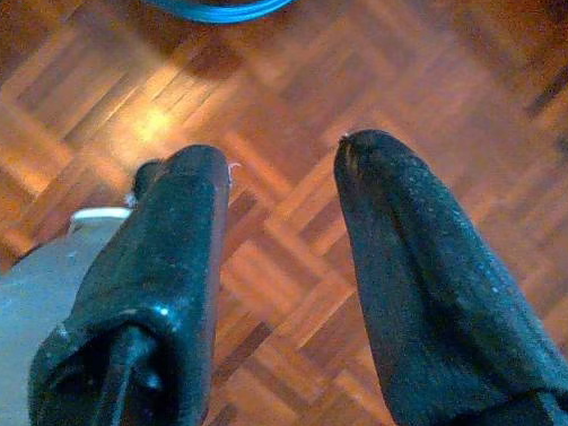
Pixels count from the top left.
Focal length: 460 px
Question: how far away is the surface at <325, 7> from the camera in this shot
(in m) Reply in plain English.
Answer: About 0.628 m.

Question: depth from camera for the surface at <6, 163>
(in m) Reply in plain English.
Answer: It's 0.616 m away.

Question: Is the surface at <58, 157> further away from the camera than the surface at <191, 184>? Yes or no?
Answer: Yes.

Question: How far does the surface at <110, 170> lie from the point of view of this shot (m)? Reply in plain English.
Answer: 0.633 m.

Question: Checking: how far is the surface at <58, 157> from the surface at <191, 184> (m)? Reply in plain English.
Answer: approx 0.629 m

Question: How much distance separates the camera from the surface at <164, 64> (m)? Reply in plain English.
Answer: 0.621 m from the camera.

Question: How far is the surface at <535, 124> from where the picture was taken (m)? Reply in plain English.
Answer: The surface at <535, 124> sits about 0.693 m away.

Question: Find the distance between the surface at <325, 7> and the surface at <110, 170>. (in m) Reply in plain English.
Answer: Estimated: 0.380 m.

